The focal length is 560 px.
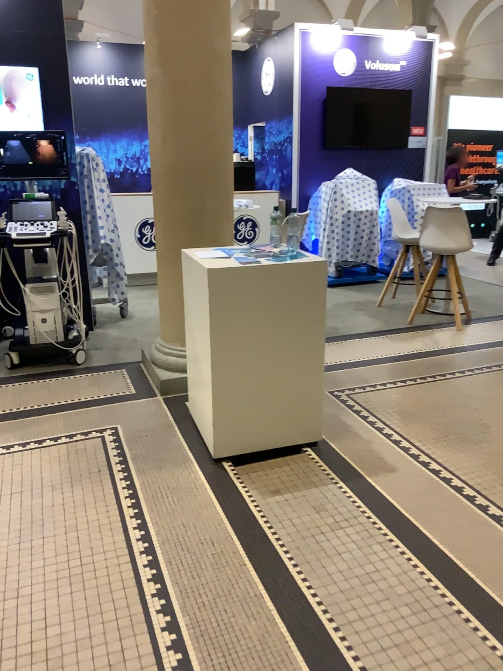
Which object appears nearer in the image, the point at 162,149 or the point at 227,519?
the point at 227,519

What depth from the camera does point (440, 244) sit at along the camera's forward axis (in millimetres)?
4836

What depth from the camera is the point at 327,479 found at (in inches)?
104

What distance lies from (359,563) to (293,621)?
387mm

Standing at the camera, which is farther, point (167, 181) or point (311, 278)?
point (167, 181)

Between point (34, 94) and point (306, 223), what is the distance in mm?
2614

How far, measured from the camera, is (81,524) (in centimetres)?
231

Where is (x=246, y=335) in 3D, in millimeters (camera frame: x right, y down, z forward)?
(-20, 35, 2658)

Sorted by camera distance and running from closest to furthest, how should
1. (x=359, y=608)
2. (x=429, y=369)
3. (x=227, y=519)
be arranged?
1. (x=359, y=608)
2. (x=227, y=519)
3. (x=429, y=369)

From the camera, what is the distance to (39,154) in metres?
4.02

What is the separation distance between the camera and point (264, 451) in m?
2.88

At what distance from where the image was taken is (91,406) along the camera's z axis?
3441mm

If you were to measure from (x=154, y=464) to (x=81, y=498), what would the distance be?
41 centimetres

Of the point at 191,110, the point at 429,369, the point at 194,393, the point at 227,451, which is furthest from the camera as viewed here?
the point at 429,369

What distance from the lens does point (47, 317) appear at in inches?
169

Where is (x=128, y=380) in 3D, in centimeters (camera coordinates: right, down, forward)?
(-84, 36, 385)

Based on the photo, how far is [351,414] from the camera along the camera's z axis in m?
3.31

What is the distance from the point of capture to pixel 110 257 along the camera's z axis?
16.3 ft

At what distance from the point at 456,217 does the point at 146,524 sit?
3794mm

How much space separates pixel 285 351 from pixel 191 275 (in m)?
0.63

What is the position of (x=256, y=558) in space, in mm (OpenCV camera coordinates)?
(24, 870, 2109)

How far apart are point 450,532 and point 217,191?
2.36 meters

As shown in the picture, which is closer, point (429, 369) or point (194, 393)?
point (194, 393)
